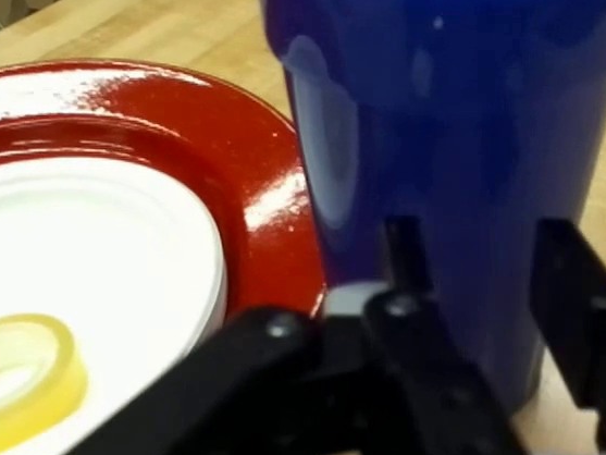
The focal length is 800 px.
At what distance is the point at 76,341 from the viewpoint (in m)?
0.247

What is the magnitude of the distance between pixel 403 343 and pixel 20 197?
9.06 inches

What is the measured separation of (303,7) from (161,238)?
0.486 ft

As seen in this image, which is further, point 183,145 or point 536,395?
point 183,145

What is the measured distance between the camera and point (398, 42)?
142 mm

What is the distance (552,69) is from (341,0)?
0.134 feet

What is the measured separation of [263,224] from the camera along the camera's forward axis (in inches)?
11.35

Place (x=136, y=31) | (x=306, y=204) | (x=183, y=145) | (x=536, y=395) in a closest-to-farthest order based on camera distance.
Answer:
(x=536, y=395) < (x=306, y=204) < (x=183, y=145) < (x=136, y=31)

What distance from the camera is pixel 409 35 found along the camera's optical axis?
0.140m

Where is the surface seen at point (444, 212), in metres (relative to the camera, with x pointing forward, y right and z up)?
(0.171, 0.031, 0.003)

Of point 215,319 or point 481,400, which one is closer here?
point 481,400

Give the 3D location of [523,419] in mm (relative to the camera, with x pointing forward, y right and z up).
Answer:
(241, 67, -58)

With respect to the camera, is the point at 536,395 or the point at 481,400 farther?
the point at 536,395

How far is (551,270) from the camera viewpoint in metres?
0.161

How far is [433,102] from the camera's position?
0.487 feet

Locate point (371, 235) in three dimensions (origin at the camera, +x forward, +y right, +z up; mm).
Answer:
(186, 16, -2)

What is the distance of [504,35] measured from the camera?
137mm

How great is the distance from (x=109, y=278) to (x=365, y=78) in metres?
0.159

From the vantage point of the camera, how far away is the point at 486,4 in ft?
0.437

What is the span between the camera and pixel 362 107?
0.514 ft

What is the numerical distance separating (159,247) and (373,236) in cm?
11.6

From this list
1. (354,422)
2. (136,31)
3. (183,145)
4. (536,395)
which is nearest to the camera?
(354,422)
